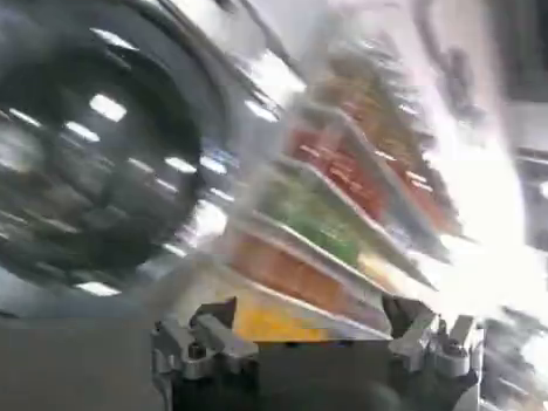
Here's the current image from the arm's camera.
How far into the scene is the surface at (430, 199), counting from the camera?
I'd estimate 311 cm.
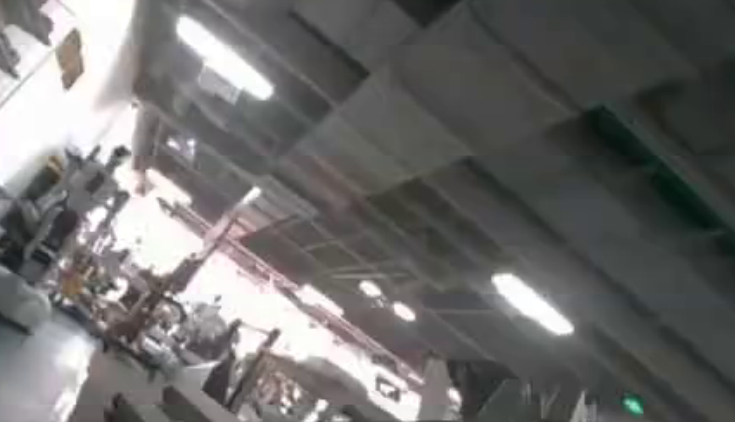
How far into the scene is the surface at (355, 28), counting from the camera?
I'd estimate 546 cm.
